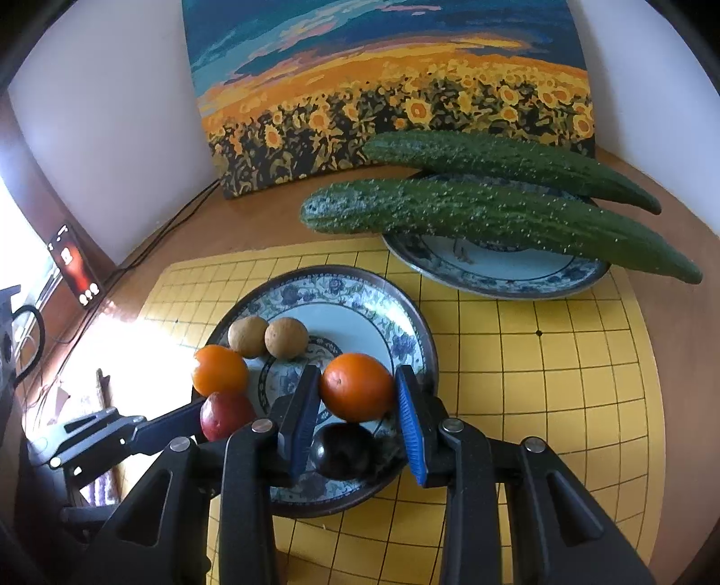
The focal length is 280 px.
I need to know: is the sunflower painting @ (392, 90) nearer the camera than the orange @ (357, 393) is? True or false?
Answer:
false
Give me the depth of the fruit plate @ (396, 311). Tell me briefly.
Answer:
The fruit plate @ (396, 311) lies at roughly 15.4 centimeters from the camera.
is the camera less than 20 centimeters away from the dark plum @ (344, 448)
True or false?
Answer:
true
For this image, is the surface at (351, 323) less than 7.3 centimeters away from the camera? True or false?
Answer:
false
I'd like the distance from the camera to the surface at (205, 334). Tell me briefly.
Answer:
The z-distance from the camera to the surface at (205, 334) is 19.8 centimeters.
